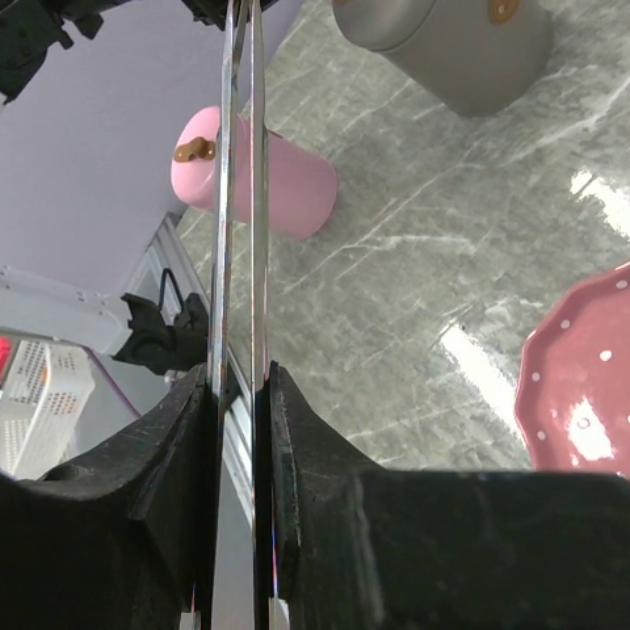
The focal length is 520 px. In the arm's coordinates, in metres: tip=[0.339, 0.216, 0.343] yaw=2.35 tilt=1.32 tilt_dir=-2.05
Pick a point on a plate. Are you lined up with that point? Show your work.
Plate: pixel (593, 373)
Where the gripper would land if lowered straight down: (615, 429)
Gap right in the picture ≈ -0.007 m
Gap up in the picture ≈ 0.038 m
Picture right, in the arm's axes = (cos(yaw), sin(yaw)) = (cos(2.35), sin(2.35)) = (-0.703, 0.711)
Picture up, in the arm's axes = (-sin(yaw), cos(yaw)) = (-0.711, -0.703)
Move = gap right × picture right + gap up × picture up = -0.007 × (-0.703, 0.711) + 0.038 × (-0.711, -0.703) = (-0.022, -0.032) m
Target = tip + move = (0.339, 0.216) + (-0.022, -0.032) = (0.317, 0.184) m
Distance to move = √((-0.022)² + (-0.032)²) = 0.039 m
Lined up (within 0.02 m)? 0.039 ≥ 0.02, so no
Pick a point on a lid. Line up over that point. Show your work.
Lid: pixel (374, 25)
Where the gripper would land if lowered straight down: (615, 429)
Gap right in the picture ≈ -0.062 m
Gap up in the picture ≈ 0.287 m
Picture right, in the arm's axes = (cos(yaw), sin(yaw)) = (cos(2.35), sin(2.35)) = (-0.703, 0.711)
Picture up, in the arm's axes = (-sin(yaw), cos(yaw)) = (-0.711, -0.703)
Move = gap right × picture right + gap up × picture up = -0.062 × (-0.703, 0.711) + 0.287 × (-0.711, -0.703) = (-0.160, -0.246) m
Target = tip + move = (0.339, 0.216) + (-0.160, -0.246) = (0.179, -0.030) m
Distance to move = √((-0.160)² + (-0.246)²) = 0.293 m
Lined up before the move (within 0.02 m)? 0.293 ≥ 0.02, so no
